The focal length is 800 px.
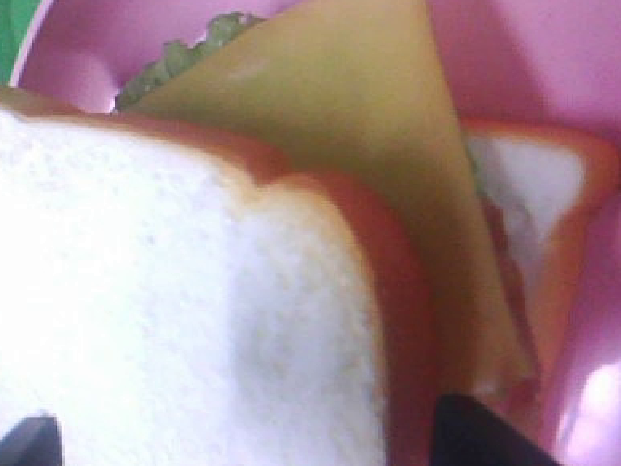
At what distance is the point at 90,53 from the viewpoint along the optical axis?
22.0 centimetres

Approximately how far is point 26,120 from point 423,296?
0.089 m

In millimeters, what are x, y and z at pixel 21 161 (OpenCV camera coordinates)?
(-62, -15, 166)

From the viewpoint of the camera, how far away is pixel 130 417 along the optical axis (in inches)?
6.47

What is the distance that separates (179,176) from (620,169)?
0.080 meters

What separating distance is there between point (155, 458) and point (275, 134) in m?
0.073

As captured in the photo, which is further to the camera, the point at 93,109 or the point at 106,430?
the point at 93,109

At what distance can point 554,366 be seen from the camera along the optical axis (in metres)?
0.160

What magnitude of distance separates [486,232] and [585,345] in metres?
0.037

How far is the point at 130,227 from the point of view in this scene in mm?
155

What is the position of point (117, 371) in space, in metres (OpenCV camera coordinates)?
(-0.040, 0.029, 0.164)

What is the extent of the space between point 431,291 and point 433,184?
20mm

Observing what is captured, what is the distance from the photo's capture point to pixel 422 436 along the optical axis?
14.2 cm

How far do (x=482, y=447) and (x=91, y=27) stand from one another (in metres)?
0.162

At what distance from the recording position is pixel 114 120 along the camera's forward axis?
15.9cm

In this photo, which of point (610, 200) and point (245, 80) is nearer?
point (610, 200)

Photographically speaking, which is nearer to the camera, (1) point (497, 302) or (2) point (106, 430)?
(1) point (497, 302)

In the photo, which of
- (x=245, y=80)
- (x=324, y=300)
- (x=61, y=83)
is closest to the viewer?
(x=324, y=300)

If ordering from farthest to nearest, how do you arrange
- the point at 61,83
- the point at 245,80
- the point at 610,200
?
1. the point at 61,83
2. the point at 245,80
3. the point at 610,200

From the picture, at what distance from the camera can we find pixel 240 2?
0.198 meters

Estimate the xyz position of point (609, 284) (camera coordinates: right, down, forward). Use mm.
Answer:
(57, 10, 160)

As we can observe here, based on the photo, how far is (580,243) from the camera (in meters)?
0.153

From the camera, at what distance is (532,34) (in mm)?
159
